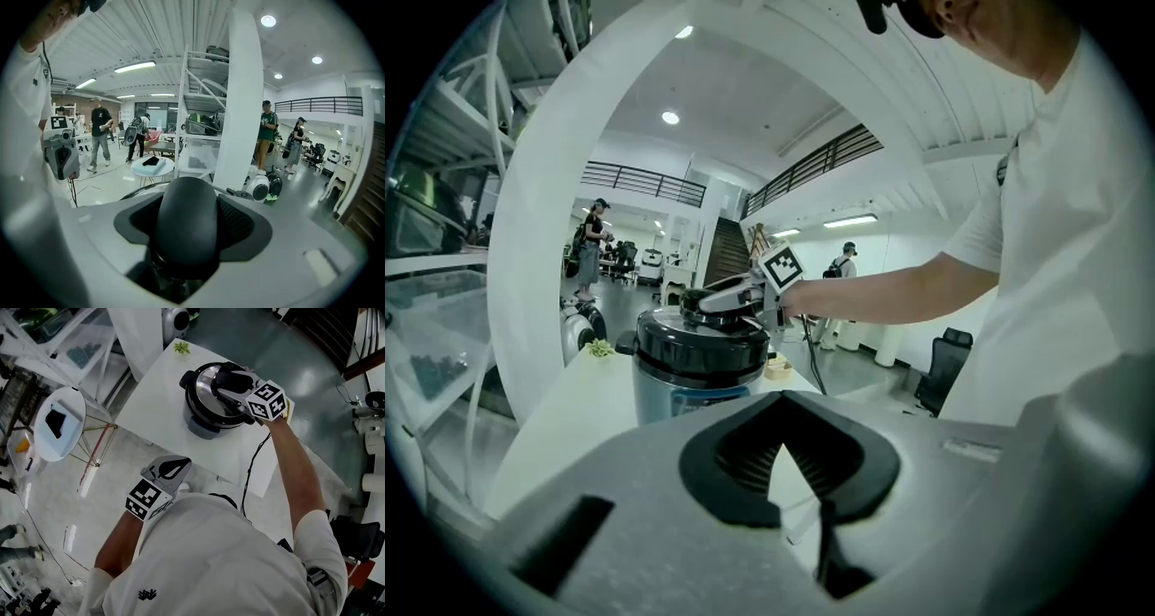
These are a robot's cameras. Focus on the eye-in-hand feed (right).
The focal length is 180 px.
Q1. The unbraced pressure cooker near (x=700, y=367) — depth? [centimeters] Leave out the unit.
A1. 22.9

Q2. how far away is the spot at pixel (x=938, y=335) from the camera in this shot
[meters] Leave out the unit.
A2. 2.043

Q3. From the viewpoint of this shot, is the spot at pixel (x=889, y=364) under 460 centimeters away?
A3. yes

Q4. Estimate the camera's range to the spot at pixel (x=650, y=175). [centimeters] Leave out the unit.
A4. 440.0

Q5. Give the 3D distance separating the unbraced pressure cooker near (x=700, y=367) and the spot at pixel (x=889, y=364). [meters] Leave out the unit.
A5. 2.876

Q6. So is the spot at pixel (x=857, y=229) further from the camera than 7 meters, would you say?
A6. no

